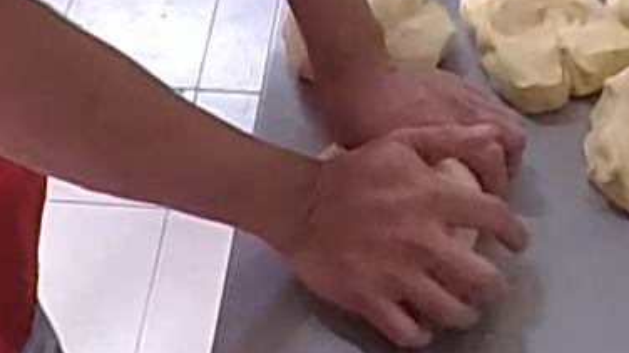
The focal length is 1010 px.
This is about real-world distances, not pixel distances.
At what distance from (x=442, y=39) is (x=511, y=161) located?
124mm

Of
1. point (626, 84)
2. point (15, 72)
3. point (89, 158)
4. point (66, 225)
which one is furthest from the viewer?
point (66, 225)

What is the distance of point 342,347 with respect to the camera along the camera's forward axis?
589 millimetres

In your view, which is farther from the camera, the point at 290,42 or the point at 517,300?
the point at 290,42

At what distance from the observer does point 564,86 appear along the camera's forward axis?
710 millimetres

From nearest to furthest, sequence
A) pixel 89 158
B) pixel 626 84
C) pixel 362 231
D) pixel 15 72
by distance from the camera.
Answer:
pixel 15 72 → pixel 89 158 → pixel 362 231 → pixel 626 84

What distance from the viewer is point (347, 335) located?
1.938 ft

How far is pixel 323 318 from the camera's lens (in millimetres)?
594

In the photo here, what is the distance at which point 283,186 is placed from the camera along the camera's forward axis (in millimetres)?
589

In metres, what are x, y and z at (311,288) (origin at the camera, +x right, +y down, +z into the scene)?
(-0.002, 0.066, 0.597)

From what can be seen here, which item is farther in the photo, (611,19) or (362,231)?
(611,19)

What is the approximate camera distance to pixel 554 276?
62.5 cm

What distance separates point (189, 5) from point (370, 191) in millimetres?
1593

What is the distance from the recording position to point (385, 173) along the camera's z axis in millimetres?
587

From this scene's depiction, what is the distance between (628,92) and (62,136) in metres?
0.38

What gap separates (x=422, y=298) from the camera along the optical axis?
57.4 centimetres

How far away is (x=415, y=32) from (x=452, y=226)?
7.52 inches

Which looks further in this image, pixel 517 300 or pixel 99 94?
pixel 517 300

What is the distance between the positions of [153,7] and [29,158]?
1594 mm

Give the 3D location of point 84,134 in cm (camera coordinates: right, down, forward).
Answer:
(-11.7, -2.1, 50.6)

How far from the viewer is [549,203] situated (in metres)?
0.66

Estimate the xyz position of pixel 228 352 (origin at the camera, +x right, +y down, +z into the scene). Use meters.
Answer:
(-0.050, 0.101, 0.583)

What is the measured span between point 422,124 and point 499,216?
76mm
